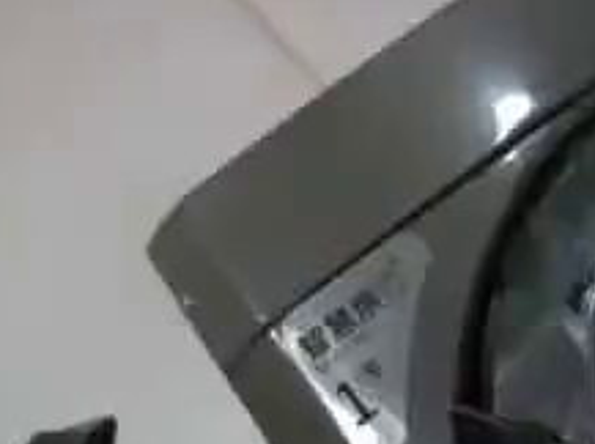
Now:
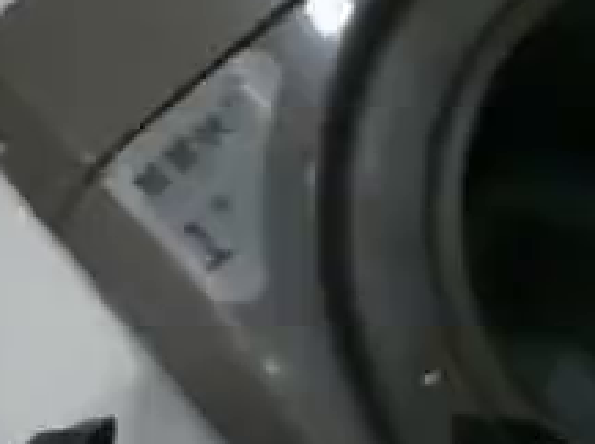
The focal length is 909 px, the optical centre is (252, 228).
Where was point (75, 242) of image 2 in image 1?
[246, 388]
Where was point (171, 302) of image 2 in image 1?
out of view
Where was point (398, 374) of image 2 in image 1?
out of view
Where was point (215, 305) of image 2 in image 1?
out of view
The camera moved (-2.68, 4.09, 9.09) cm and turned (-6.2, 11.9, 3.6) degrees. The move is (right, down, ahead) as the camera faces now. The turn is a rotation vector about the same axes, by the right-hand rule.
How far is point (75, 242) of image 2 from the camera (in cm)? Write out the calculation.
Match in image 1: (246, 388)
Lens distortion: small
Without the rotation = (246, 388) rotated by (6.2, -11.9, -3.6) degrees = (63, 296)
Disparity in y = 296 - 242 = 54 px
Pixels from centre = 296 - 228 = 68 px
Depth = (focal length * move down - pixels from centre * move ahead) / disparity = (909 * 4.09 - 68 * 9.09) / 54 = (3717.81 - 618.12) / 54 = 3099.69 / 54 = 57.4 cm
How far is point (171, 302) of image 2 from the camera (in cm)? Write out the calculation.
Match in image 1: out of view, so can't triangulate
Estimated depth: about 53.7 cm
